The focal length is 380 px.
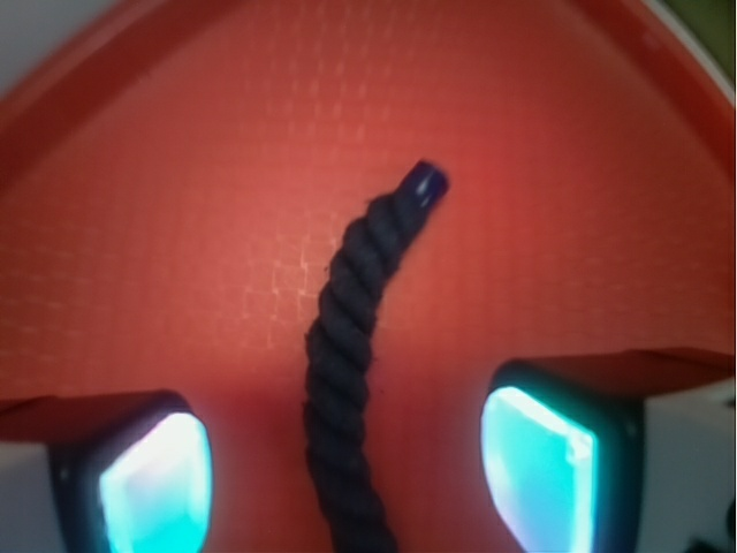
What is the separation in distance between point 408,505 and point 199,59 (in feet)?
0.494

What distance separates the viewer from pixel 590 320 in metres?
0.117

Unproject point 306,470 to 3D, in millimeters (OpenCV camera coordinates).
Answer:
(-12, 53, 106)

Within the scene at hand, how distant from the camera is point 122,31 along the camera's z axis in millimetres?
113

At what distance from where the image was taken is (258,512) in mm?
104

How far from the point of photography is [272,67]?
118mm

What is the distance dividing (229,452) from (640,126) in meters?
0.174

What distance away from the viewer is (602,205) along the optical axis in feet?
0.398

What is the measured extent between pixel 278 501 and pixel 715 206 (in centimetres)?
17.9

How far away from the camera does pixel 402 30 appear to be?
0.123 m

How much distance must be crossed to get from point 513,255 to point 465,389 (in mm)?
44

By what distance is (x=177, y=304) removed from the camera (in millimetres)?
108

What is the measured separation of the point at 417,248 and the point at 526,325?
4.1cm

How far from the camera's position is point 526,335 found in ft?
0.376

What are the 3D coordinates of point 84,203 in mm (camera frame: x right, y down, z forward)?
(-80, -24, 110)

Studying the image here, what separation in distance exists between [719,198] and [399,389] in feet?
0.453

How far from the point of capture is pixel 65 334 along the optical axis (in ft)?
0.347

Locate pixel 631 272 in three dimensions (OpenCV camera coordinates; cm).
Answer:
(9.3, -0.3, 12.0)
